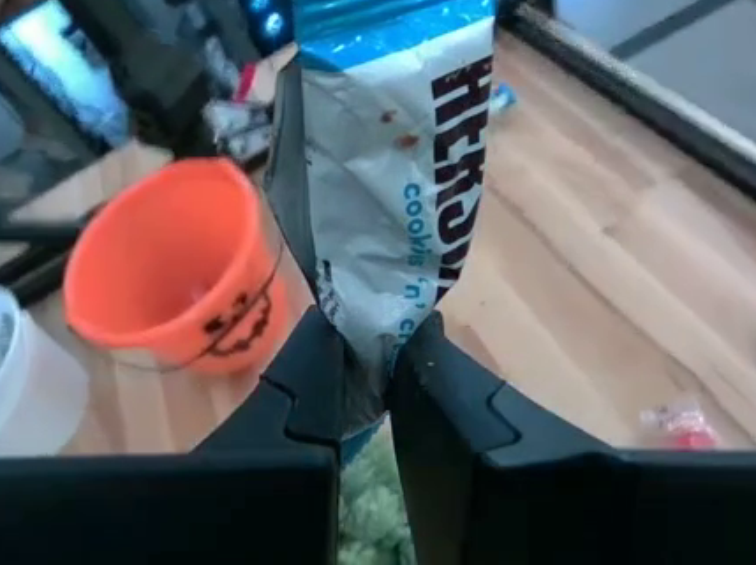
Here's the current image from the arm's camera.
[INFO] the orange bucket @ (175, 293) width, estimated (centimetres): 16.7
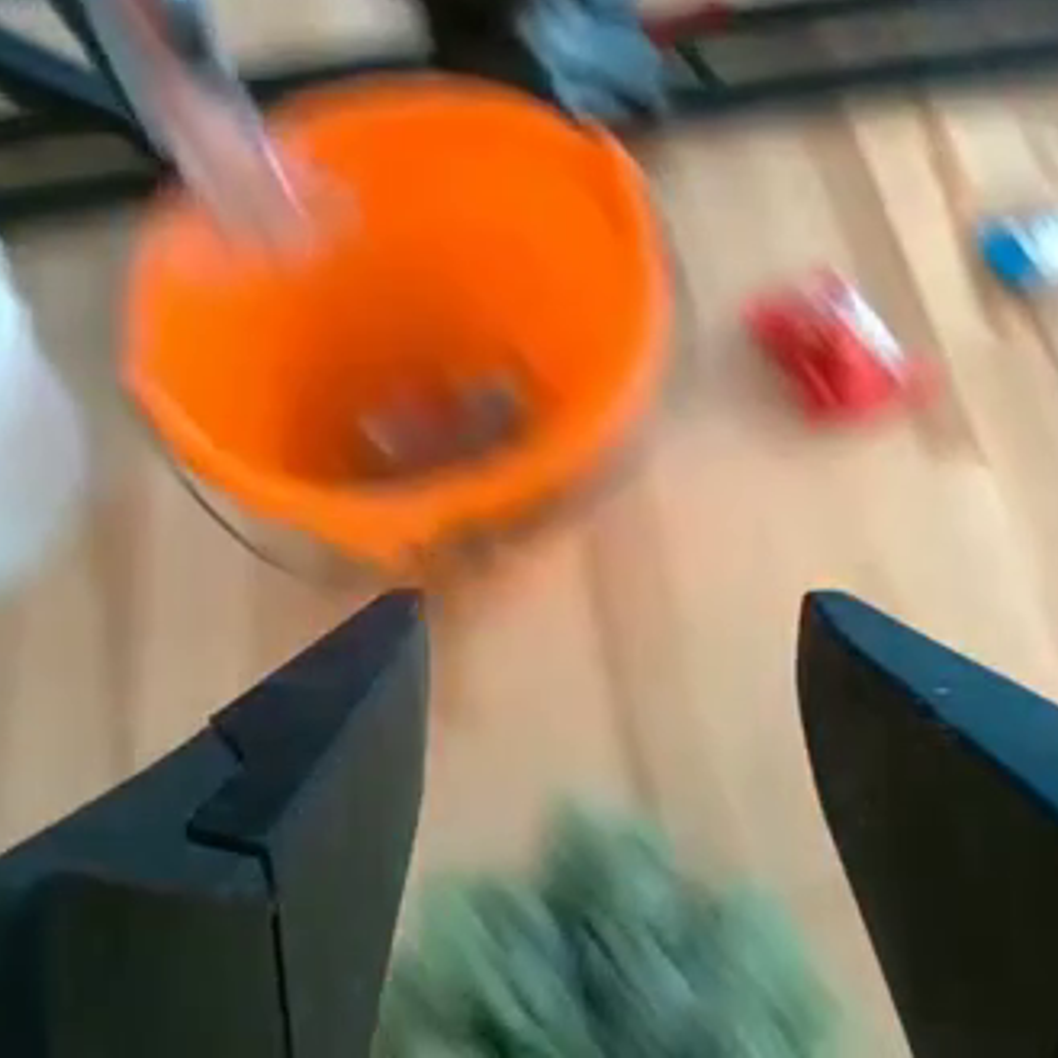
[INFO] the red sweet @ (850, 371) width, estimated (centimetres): 4.7
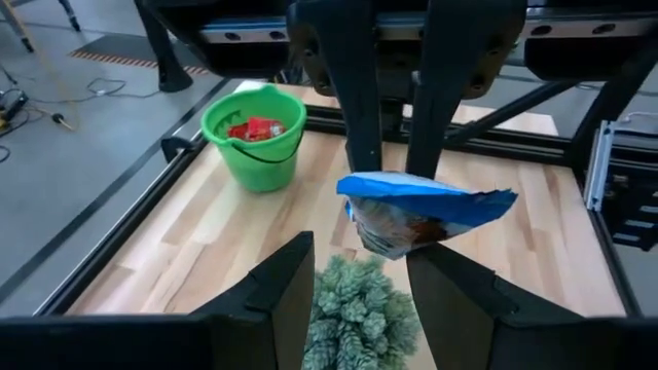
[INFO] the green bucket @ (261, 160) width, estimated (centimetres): 15.7
